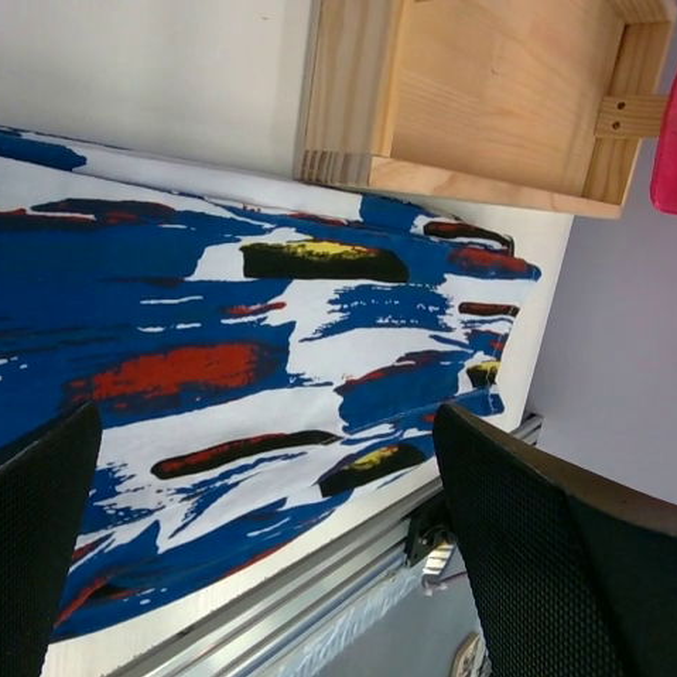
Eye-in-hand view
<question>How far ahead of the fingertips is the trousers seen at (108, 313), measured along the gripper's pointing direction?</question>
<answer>7.8 cm</answer>
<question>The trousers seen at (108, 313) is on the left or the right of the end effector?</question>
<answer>left</answer>
